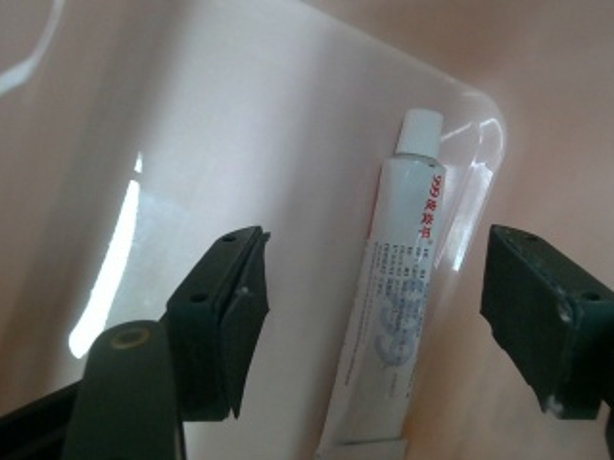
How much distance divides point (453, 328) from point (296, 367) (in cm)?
6.4

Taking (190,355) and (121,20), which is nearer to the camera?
(190,355)

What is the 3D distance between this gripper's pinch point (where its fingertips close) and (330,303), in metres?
0.051

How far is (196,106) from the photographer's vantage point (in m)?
0.146

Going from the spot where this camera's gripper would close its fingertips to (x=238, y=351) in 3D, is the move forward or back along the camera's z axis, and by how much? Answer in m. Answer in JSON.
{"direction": "back", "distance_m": 0.032}

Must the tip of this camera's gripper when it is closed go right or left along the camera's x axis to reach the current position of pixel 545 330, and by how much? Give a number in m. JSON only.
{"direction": "right", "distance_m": 0.026}

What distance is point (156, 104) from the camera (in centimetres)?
14.3

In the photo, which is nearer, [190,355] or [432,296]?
[190,355]

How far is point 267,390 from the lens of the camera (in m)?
0.157

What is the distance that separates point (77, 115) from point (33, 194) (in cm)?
2.8

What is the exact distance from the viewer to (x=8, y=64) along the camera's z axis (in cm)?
13.1

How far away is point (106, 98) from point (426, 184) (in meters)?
0.115

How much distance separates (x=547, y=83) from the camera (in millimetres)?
138

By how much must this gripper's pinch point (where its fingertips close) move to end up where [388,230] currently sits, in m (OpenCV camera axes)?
(0.013, -0.007, 0.044)

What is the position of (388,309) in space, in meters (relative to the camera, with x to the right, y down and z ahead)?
(0.031, 0.030, 0.155)

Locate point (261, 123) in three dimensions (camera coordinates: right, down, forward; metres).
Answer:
(-0.016, -0.038, 0.150)

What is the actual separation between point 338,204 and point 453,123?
0.057 metres

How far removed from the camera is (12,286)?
13.8cm

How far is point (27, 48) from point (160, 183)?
5.4 cm

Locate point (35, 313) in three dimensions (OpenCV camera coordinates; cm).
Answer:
(-8.8, 2.7, 14.1)

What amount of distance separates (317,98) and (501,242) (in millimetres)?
90

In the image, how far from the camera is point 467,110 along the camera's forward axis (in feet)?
0.534

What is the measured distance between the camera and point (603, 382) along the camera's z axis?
6.8 cm

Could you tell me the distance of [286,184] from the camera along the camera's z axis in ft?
0.502

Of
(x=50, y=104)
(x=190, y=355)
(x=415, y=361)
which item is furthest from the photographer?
(x=415, y=361)

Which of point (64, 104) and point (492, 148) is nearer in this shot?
point (64, 104)

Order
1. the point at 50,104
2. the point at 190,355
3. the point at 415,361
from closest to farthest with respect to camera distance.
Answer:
1. the point at 190,355
2. the point at 50,104
3. the point at 415,361
